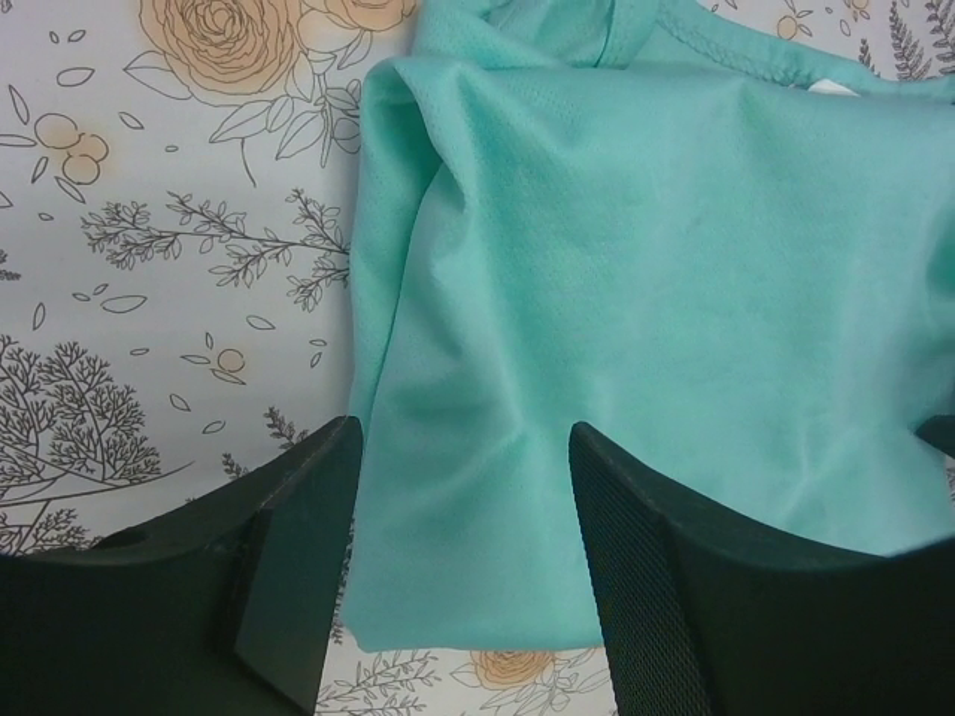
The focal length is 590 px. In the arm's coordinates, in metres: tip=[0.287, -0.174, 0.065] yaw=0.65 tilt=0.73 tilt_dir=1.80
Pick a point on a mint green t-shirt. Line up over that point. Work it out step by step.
Mint green t-shirt: pixel (648, 239)
Spot straight below the gripper: (436, 411)
Gap right in the image ≈ 0.066 m
Gap up in the image ≈ 0.048 m
Image right, in the arm's axes = (cos(yaw), sin(yaw)) = (cos(0.65), sin(0.65)) = (0.796, 0.605)
Image up, in the arm's axes = (-sin(yaw), cos(yaw)) = (-0.605, 0.796)
Move = gap right × image right + gap up × image up = 0.066 × (0.796, 0.605) + 0.048 × (-0.605, 0.796) = (0.023, 0.078) m
Target = tip + move = (0.287, -0.174) + (0.023, 0.078) = (0.310, -0.096) m
Length of the move = √(0.023² + 0.078²) = 0.081 m
Already lined up (within 0.02 m)? 0.081 ≥ 0.02, so no
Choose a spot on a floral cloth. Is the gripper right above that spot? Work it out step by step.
Floral cloth: pixel (181, 140)
Spot straight below the gripper: (436, 411)
Gap right in the image ≈ -0.063 m
Gap up in the image ≈ 0.074 m
Image right, in the arm's axes = (cos(yaw), sin(yaw)) = (cos(0.65), sin(0.65)) = (0.796, 0.605)
Image up, in the arm's axes = (-sin(yaw), cos(yaw)) = (-0.605, 0.796)
Move = gap right × image right + gap up × image up = -0.063 × (0.796, 0.605) + 0.074 × (-0.605, 0.796) = (-0.095, 0.021) m
Target = tip + move = (0.287, -0.174) + (-0.095, 0.021) = (0.192, -0.153) m
Length of the move = √((-0.095)² + 0.021²) = 0.097 m
Lined up (within 0.02 m)? 0.097 ≥ 0.02, so no
